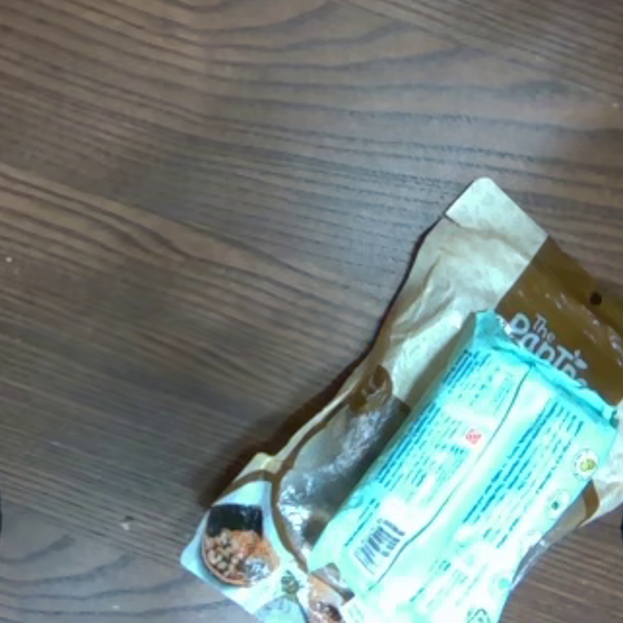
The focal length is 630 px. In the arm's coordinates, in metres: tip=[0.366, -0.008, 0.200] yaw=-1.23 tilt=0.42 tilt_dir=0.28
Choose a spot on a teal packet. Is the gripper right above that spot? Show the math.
Teal packet: pixel (495, 451)
Where the gripper would land: (274, 329)
Offset right in the picture ~ 0.089 m
Offset up in the picture ~ -0.041 m
Picture right, in the arm's axes = (cos(yaw), sin(yaw)) = (cos(-1.23), sin(-1.23)) = (0.334, -0.942)
Picture up, in the arm's axes = (-sin(yaw), cos(yaw)) = (0.942, 0.334)
Move = offset right * picture right + offset up * picture up = 0.089 * (0.334, -0.942) + (-0.041) * (0.942, 0.334) = (-0.009, -0.098) m
New position = tip + move = (0.366, -0.008) + (-0.009, -0.098) = (0.357, -0.106) m
Distance to move = sqrt((-0.009)**2 + (-0.098)**2) = 0.098 m
Lined up (within 0.02 m)? 0.098 >= 0.02, so no
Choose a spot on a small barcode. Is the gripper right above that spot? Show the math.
Small barcode: pixel (379, 546)
Where the gripper would land: (274, 329)
Offset right in the picture ~ 0.043 m
Offset up in the picture ~ -0.081 m
Picture right, in the arm's axes = (cos(yaw), sin(yaw)) = (cos(-1.23), sin(-1.23)) = (0.334, -0.942)
Picture up, in the arm's axes = (-sin(yaw), cos(yaw)) = (0.942, 0.334)
Move = offset right * picture right + offset up * picture up = 0.043 * (0.334, -0.942) + (-0.081) * (0.942, 0.334) = (-0.062, -0.068) m
New position = tip + move = (0.366, -0.008) + (-0.062, -0.068) = (0.304, -0.076) m
Distance to move = sqrt((-0.062)**2 + (-0.068)**2) = 0.092 m
Lined up (within 0.02 m)? 0.092 >= 0.02, so no
